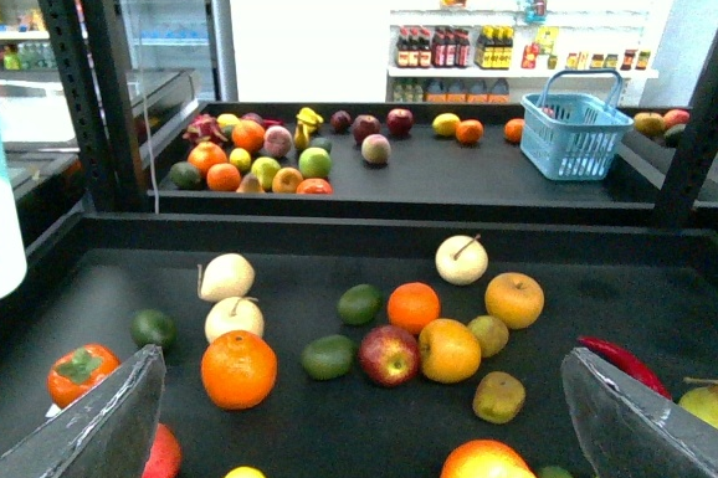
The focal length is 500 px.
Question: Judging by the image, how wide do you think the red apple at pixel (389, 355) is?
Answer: 83 millimetres

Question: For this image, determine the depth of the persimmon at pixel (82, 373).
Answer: 610 millimetres

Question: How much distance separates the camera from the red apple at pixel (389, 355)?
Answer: 666 millimetres

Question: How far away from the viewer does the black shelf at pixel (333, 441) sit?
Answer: 610 millimetres

